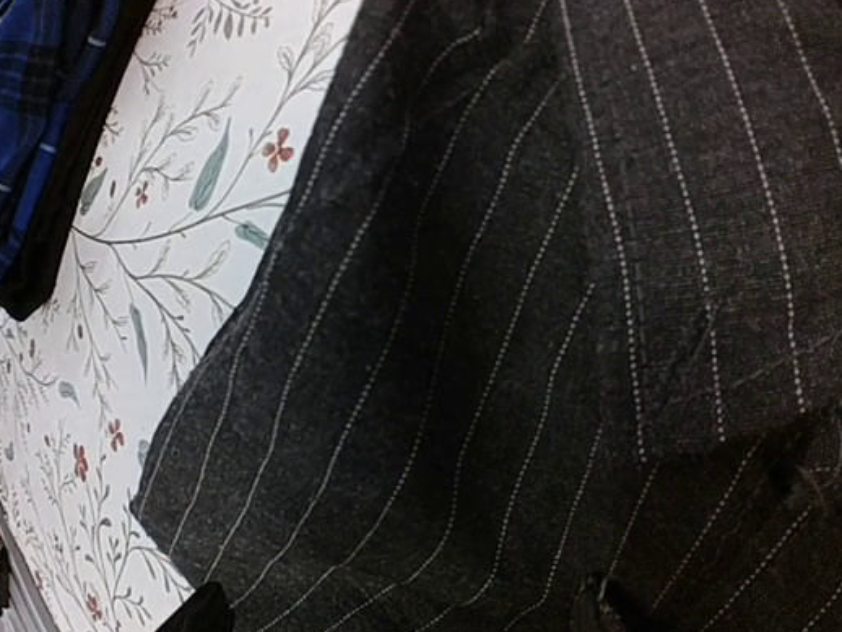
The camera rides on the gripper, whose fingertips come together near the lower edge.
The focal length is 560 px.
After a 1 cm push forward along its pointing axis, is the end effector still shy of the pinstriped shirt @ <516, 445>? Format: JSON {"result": true}
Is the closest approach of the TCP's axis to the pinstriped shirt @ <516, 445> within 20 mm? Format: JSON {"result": false}
